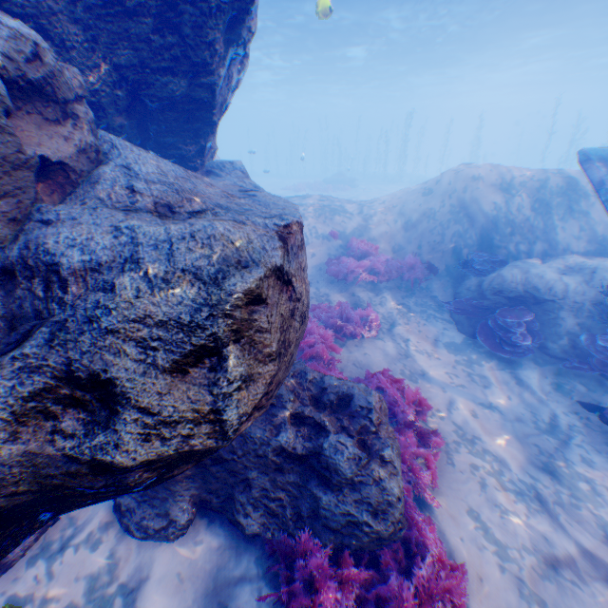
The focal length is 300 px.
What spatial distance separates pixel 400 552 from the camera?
327 centimetres

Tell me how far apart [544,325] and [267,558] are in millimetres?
8171

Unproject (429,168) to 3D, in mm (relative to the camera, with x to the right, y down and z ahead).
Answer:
(28208, -30337, 68125)

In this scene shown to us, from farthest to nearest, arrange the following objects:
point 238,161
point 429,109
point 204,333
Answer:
1. point 429,109
2. point 238,161
3. point 204,333

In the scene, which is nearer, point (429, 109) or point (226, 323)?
point (226, 323)

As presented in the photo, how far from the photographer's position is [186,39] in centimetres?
449

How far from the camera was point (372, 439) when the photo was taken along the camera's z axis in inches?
137

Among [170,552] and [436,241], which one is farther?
[436,241]

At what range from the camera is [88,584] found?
3.03m

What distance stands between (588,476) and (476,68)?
1916 inches

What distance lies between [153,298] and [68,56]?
4328mm

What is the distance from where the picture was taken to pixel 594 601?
11.2 feet

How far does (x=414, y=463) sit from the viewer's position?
4.29m

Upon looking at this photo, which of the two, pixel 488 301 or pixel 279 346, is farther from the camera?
pixel 488 301

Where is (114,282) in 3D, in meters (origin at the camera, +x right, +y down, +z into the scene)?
(-1.36, -0.15, 2.19)

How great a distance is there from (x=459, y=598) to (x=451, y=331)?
6325mm

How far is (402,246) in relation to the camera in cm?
1083

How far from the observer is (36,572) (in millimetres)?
3080

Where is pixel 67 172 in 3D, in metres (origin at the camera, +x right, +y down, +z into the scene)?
(-2.65, -1.48, 3.42)

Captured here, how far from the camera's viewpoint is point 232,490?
3539 mm

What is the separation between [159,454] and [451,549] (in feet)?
12.3

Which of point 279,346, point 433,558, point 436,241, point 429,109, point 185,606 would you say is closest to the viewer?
point 279,346

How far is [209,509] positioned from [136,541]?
79cm
